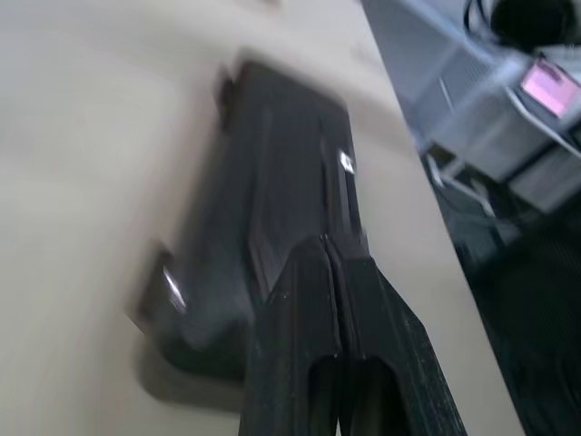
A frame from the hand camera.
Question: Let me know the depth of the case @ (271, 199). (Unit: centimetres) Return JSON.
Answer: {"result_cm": 15.8}

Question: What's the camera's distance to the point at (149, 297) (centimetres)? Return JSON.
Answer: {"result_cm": 12.0}

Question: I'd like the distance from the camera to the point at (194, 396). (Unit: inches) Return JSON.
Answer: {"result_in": 4.3}

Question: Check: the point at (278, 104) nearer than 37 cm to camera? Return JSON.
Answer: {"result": true}

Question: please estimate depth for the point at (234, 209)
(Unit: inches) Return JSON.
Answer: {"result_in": 5.7}

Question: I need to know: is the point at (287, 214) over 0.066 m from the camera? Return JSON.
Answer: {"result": true}

